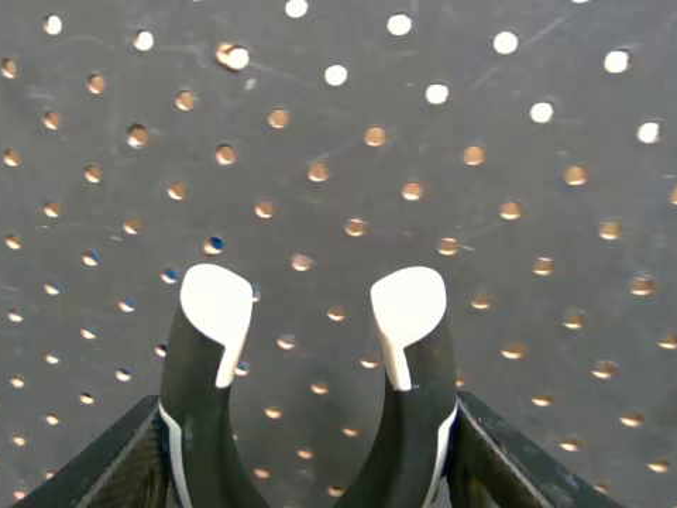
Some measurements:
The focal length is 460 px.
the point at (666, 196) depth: 12.3cm.
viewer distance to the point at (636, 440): 14.1cm.
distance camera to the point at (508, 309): 13.2cm.
